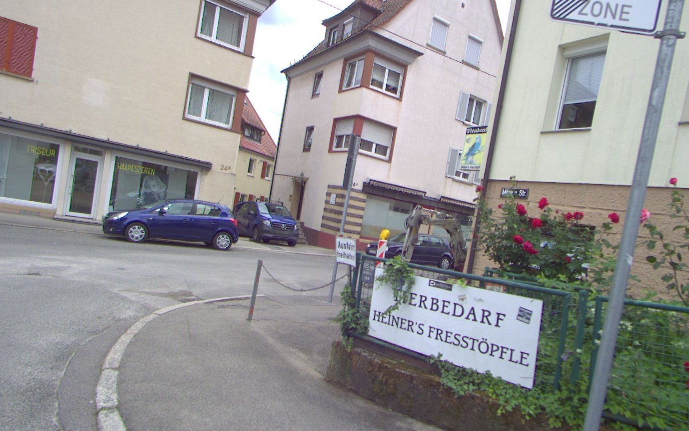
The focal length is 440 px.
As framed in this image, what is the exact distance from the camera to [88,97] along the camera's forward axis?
14.9m

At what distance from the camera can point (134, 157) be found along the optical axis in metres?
15.9

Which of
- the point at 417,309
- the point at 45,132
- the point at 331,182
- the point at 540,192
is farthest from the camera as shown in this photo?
the point at 331,182

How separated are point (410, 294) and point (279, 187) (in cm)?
2400

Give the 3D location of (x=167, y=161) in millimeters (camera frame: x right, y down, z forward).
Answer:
(-6418, -1889, 16112)

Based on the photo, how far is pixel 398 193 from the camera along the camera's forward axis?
70.7ft

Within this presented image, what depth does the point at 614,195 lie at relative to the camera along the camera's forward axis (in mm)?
6554

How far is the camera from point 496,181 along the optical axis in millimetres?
8497

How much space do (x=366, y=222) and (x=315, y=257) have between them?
464cm

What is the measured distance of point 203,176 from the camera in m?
17.0

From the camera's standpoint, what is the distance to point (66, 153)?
1478 centimetres

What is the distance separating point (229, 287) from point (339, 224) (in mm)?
11491

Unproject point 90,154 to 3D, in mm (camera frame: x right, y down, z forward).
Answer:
(-10679, -2441, 18701)

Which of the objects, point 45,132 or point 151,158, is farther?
point 151,158

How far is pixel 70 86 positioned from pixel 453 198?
57.9ft

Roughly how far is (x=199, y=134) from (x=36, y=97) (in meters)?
5.06

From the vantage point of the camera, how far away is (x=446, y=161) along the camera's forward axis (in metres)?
23.1

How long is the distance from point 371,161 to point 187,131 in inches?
328

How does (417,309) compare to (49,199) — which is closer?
(417,309)

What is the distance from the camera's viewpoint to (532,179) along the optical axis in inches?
307

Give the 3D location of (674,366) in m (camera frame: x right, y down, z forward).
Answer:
(2.41, 1.06, 3.12)

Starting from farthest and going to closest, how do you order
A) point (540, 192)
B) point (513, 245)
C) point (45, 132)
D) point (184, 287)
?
point (45, 132), point (184, 287), point (540, 192), point (513, 245)

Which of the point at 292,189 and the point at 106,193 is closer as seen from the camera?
the point at 106,193
